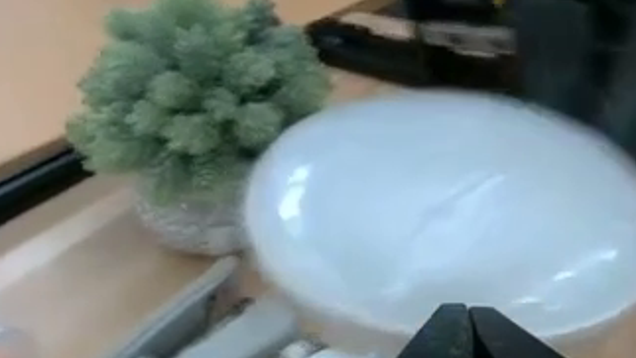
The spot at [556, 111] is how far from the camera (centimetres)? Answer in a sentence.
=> The camera is separated from the spot at [556, 111] by 20.2 centimetres.
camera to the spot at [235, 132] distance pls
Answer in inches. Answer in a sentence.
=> The z-distance from the camera to the spot at [235, 132] is 12.9 inches.
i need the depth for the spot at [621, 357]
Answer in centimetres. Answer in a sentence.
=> The estimated depth of the spot at [621, 357] from the camera is 31.4 centimetres.
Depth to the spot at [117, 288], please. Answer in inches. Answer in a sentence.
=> Seen from the camera, the spot at [117, 288] lies at a depth of 14.3 inches.
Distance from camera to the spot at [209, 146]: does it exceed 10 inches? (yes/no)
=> yes
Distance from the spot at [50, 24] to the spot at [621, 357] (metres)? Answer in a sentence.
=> The straight-line distance between the spot at [621, 357] and the spot at [50, 24] is 0.692 metres.
